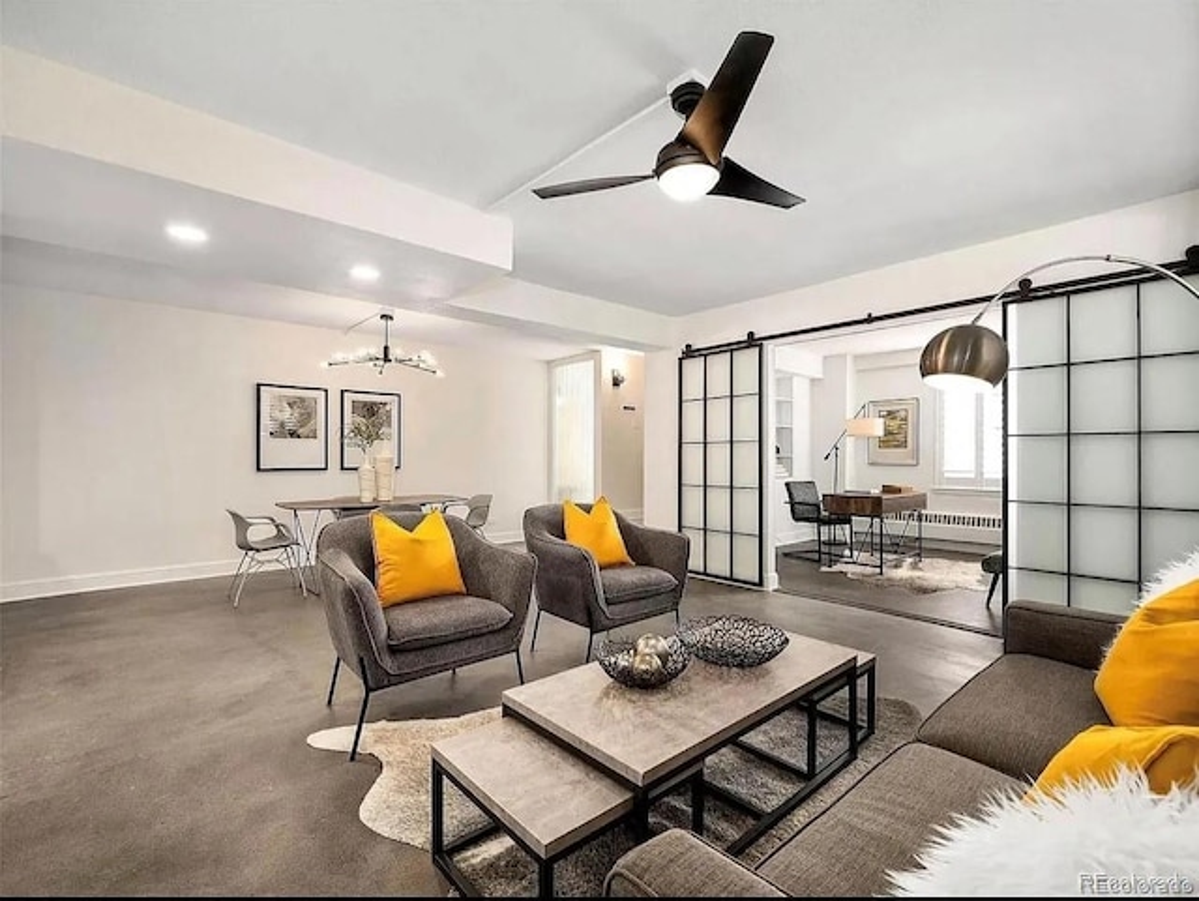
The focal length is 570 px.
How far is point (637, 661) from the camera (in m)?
1.750
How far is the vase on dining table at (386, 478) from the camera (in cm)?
497.7
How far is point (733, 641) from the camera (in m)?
1.971
